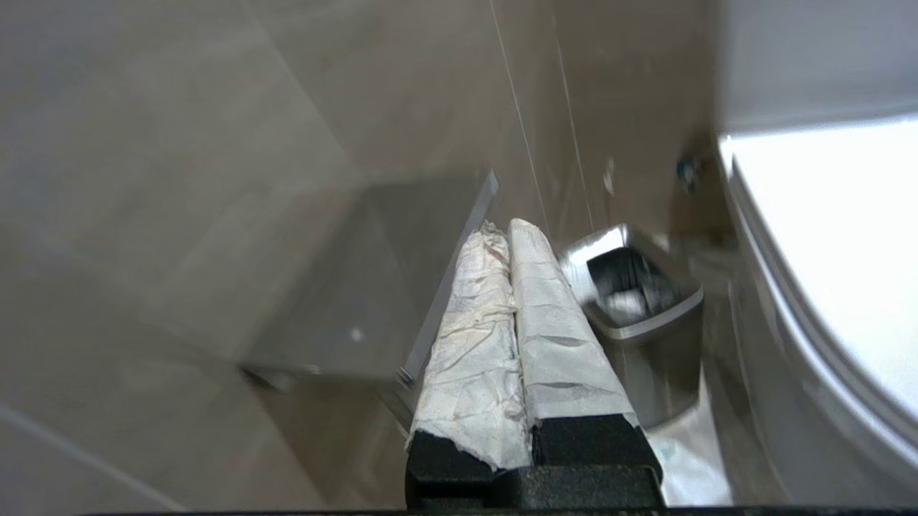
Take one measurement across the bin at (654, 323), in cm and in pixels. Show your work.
Physical size ≈ 35.6 cm
Edges: (606, 230), (695, 402)
Apparent size = √((695 − 606)² + (402 − 230)²) = 194 px
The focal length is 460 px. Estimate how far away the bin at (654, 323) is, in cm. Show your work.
Depth = focal length × physical size / apparent size = 460 × 35.6 / 194 = 84.4 cm
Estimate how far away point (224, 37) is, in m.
0.225
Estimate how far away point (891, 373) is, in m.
0.380
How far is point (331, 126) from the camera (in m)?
0.298
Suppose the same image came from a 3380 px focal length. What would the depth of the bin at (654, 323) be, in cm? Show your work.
Depth = focal length × physical size / apparent size = 3380 × 35.6 / 194 = 620.2 cm
